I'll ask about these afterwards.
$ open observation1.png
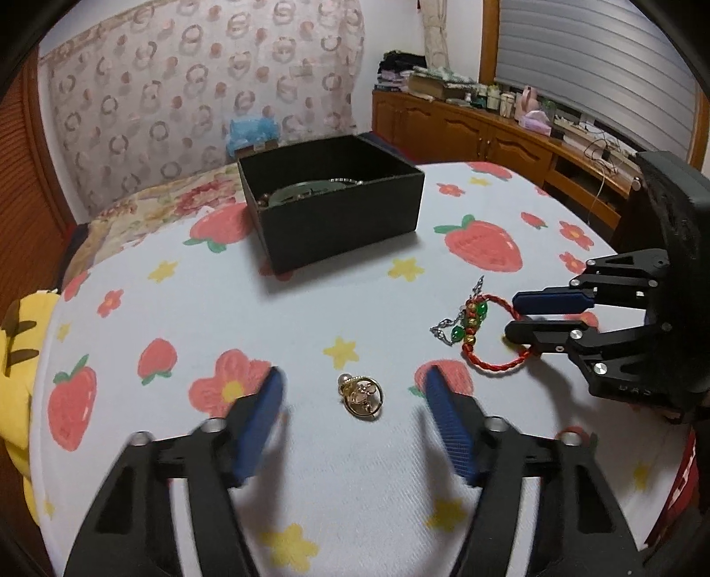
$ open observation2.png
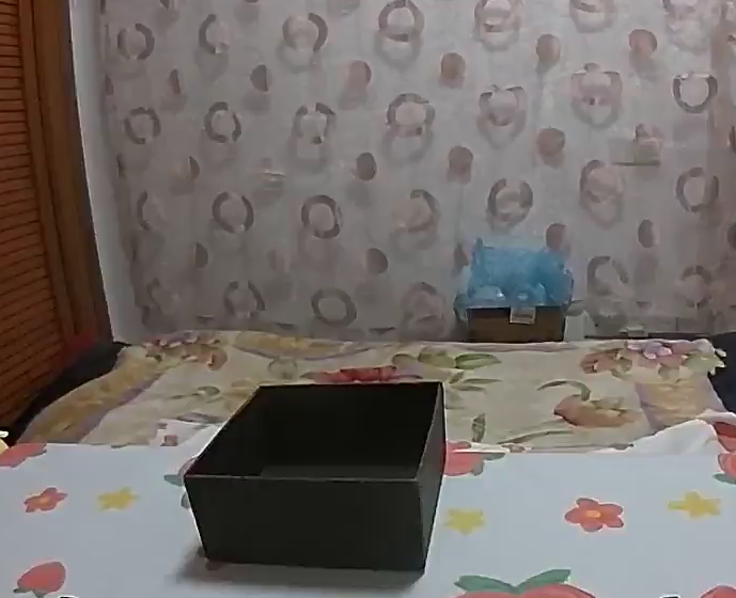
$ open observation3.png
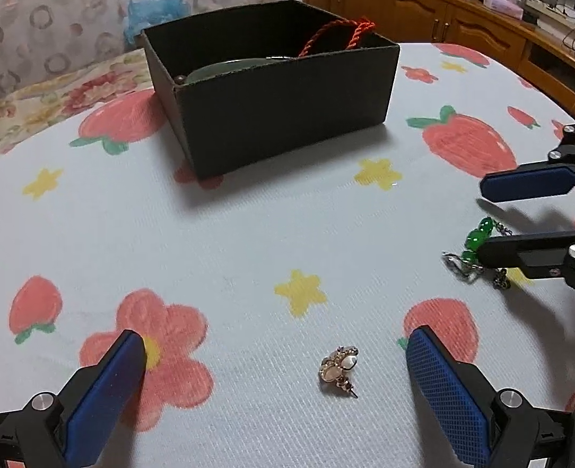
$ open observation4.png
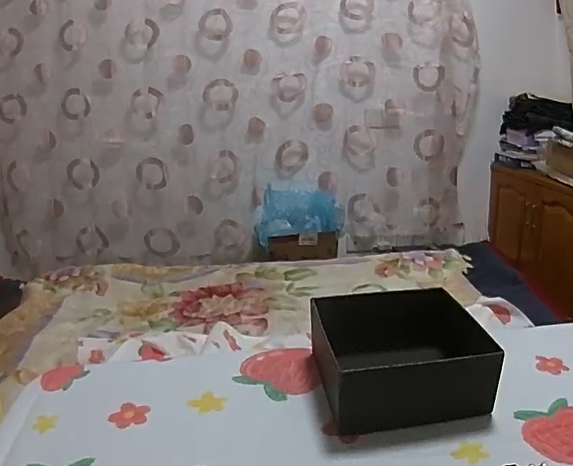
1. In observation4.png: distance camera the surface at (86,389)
403 millimeters
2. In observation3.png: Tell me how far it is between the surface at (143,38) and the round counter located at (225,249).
161 millimeters
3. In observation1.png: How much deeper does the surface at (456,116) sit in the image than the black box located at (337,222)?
1031 millimeters
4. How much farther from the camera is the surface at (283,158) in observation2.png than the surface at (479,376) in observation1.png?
2097 millimeters
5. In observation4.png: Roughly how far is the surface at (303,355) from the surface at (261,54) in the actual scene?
1884 millimeters
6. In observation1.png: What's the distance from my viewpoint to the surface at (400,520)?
95 millimeters
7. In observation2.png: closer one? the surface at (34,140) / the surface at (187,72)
the surface at (34,140)
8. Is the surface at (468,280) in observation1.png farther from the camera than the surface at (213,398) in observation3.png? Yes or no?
yes
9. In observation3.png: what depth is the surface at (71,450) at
51 millimeters
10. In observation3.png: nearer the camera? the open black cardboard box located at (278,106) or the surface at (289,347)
the surface at (289,347)
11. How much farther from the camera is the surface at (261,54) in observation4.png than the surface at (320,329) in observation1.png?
1918 millimeters
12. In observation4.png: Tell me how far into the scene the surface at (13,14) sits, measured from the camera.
1854 millimeters
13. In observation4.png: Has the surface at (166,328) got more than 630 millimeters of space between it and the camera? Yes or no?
yes
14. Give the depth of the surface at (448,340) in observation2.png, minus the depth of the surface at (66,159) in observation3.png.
2112 millimeters
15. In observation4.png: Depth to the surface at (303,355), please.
448 millimeters
